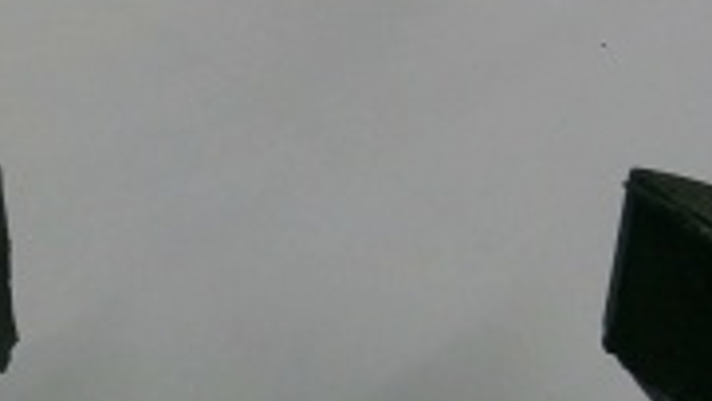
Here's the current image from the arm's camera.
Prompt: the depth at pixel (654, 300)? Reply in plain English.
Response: It's roughly 9.6 centimetres from the lens.

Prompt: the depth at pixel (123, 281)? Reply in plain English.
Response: It's roughly 17.5 centimetres from the lens.

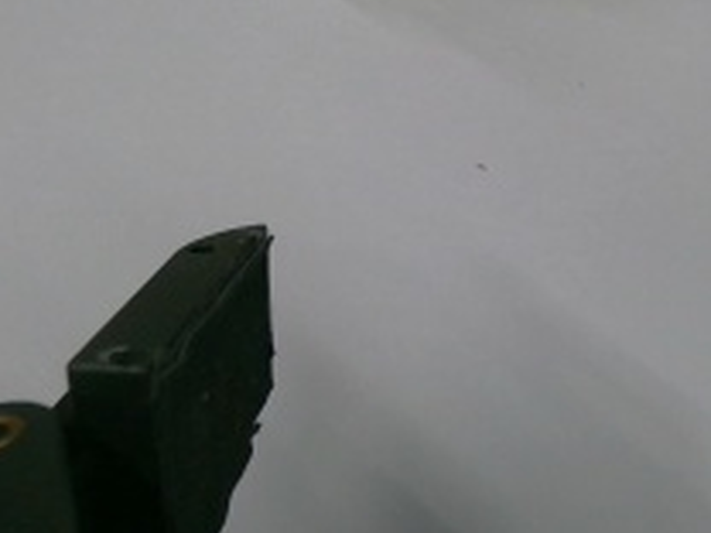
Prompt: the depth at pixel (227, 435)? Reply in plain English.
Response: It's roughly 8.4 centimetres from the lens.

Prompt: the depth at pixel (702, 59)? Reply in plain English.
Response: It's roughly 24.6 centimetres from the lens.

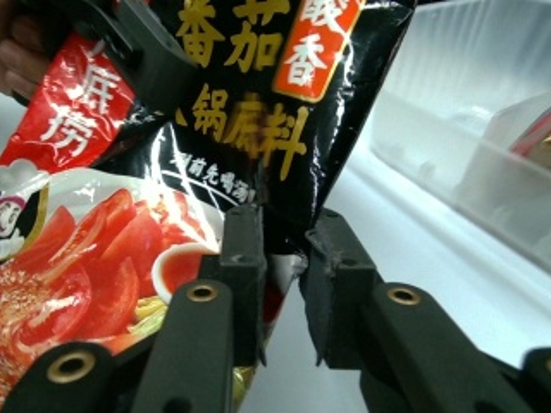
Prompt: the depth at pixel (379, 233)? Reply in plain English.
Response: It's roughly 22.0 centimetres from the lens.

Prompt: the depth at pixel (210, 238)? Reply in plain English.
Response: It's roughly 9.9 centimetres from the lens.

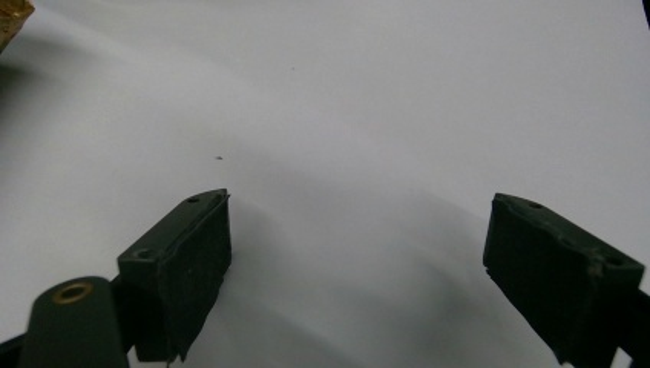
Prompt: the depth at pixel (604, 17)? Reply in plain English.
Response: It's roughly 22.6 centimetres from the lens.

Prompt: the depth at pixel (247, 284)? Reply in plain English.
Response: It's roughly 9.6 centimetres from the lens.

